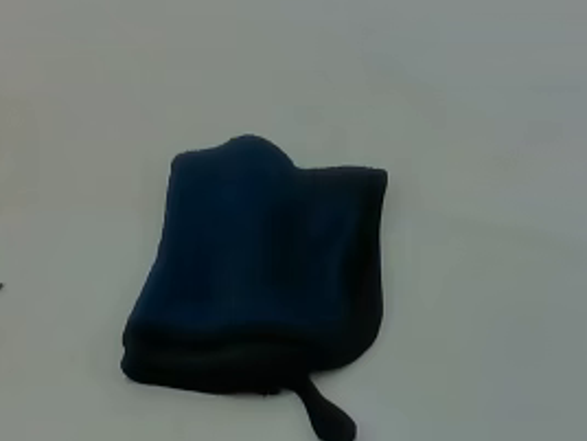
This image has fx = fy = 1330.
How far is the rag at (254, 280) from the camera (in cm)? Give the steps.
Physical span ≈ 10.2 cm
Edge pixels: (155, 254), (382, 315)
Apparent span = √((382 - 155)² + (315 - 254)²) = 235 px
Distance from the camera = focal length · physical span / apparent span = 1330 · 10.2 / 235 = 57.7 cm
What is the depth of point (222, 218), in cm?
58.3
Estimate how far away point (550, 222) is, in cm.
58.6
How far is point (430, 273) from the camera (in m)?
0.577
